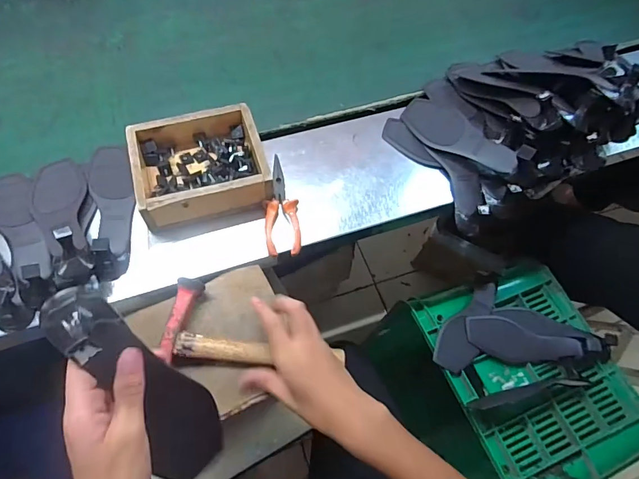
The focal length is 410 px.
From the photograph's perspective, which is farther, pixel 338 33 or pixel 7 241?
pixel 338 33

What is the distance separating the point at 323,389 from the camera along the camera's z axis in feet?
1.371

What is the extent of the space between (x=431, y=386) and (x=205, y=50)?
952 mm

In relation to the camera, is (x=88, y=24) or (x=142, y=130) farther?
(x=88, y=24)

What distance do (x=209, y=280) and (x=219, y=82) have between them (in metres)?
0.395

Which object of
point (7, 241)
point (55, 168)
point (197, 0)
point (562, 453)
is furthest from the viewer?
point (197, 0)

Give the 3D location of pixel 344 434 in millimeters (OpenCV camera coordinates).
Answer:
(24, 193, 408)

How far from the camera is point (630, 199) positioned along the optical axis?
1.160 meters

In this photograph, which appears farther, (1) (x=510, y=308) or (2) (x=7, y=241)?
(1) (x=510, y=308)

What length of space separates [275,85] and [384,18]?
0.277 m

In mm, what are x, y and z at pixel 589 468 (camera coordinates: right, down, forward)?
(448, 383, 714)

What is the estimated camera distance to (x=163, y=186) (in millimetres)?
569

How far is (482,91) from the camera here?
70.9cm

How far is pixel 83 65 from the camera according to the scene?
707 millimetres

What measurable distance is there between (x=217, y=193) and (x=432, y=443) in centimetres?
93.1

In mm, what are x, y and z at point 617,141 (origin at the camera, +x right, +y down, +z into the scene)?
(523, -173, 757)

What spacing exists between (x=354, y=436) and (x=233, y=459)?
0.241m

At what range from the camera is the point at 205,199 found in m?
0.557

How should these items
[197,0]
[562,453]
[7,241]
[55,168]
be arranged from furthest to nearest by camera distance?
1. [197,0]
2. [562,453]
3. [55,168]
4. [7,241]

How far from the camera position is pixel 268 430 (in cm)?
57.7

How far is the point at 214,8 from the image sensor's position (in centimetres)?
79.0

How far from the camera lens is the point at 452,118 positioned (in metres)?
0.670

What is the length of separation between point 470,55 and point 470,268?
0.648 metres
